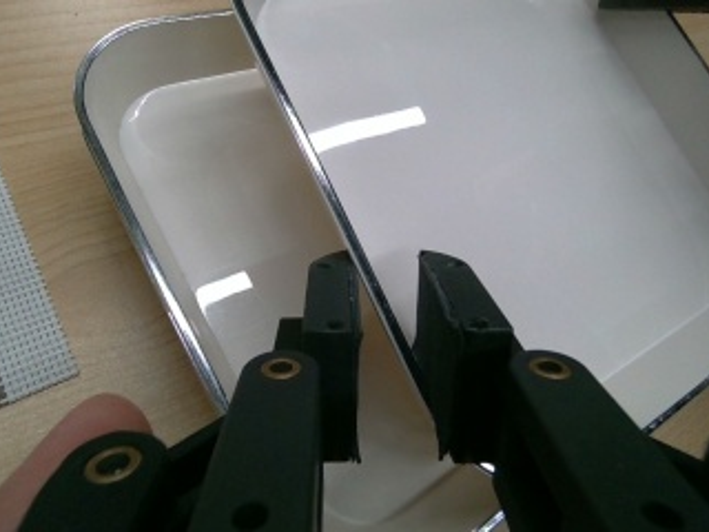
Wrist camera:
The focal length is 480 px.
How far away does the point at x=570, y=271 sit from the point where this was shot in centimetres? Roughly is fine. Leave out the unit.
15
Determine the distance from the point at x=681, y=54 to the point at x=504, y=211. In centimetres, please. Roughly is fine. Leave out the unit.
11
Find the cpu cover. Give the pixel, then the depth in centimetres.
not in frame
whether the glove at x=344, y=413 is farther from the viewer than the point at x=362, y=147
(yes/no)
not in frame
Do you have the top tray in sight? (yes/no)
yes
